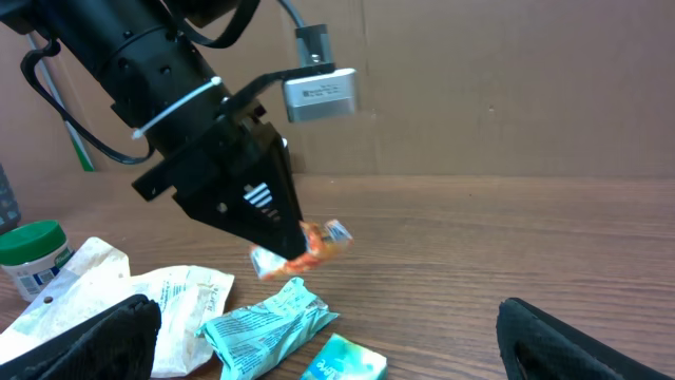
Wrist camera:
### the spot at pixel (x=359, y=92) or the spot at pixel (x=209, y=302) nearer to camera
The spot at pixel (x=209, y=302)

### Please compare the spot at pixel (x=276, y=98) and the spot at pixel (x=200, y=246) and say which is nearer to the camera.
The spot at pixel (x=200, y=246)

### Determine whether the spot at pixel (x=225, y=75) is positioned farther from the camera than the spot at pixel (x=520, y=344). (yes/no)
Yes

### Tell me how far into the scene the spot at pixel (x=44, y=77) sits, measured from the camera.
91.4 centimeters

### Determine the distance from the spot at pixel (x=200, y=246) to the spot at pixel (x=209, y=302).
17.3 centimeters

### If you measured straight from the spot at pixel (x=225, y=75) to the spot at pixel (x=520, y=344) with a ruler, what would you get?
70.1 centimeters

